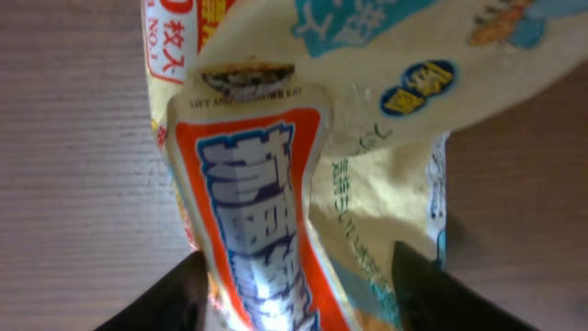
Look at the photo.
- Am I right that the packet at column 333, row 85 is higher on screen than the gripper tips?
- yes
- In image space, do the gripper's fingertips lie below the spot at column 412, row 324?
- no
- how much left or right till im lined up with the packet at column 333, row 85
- right by 1.0 cm
